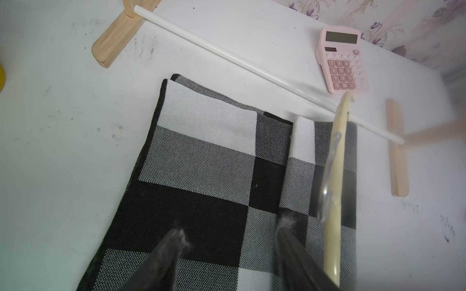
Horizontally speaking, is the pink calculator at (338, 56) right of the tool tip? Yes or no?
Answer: yes
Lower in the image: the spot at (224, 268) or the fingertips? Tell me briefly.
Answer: The spot at (224, 268) is lower in the image.
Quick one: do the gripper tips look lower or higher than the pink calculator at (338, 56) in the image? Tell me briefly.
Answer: The gripper tips are lower in the image.
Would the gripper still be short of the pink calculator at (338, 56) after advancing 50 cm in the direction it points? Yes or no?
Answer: no
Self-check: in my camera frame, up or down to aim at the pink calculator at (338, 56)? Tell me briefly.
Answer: In the picture, up.
